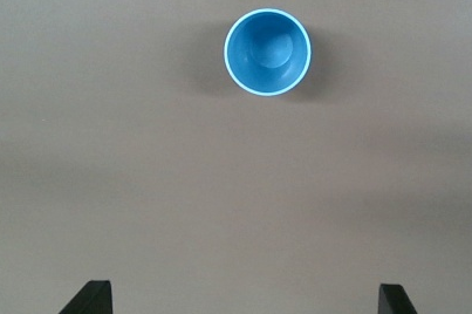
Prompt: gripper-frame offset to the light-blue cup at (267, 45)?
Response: Right: 1 mm; up: 112 mm; forward: 361 mm

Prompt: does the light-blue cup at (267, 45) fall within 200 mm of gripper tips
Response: No

